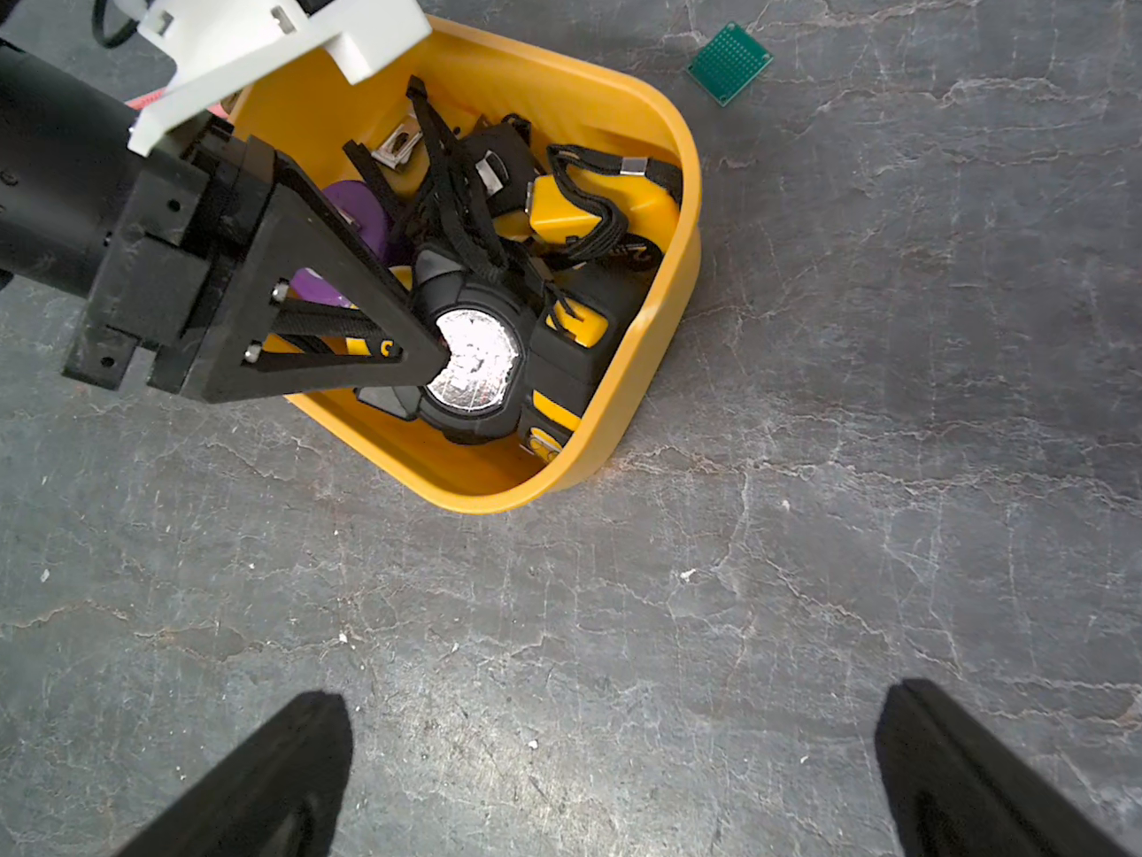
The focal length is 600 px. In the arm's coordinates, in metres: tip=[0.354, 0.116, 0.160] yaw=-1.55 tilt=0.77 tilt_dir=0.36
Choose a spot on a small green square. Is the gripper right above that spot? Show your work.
Small green square: pixel (729, 62)
Where the gripper would land: (736, 634)
Gap right in the picture ≈ 0.008 m
Gap up in the picture ≈ 0.239 m
Picture right, in the arm's axes = (cos(yaw), sin(yaw)) = (cos(-1.55), sin(-1.55)) = (0.021, -1.000)
Picture up, in the arm's axes = (-sin(yaw), cos(yaw)) = (1.000, 0.021)
Move = gap right × picture right + gap up × picture up = 0.008 × (0.021, -1.000) + 0.239 × (1.000, 0.021) = (0.239, -0.003) m
Goal = tip + move = (0.354, 0.116) + (0.239, -0.003) = (0.593, 0.113) m
Length of the move = √(0.239² + (-0.003)²) = 0.239 m
Lined up (within 0.02 m)? 0.239 ≥ 0.02, so no
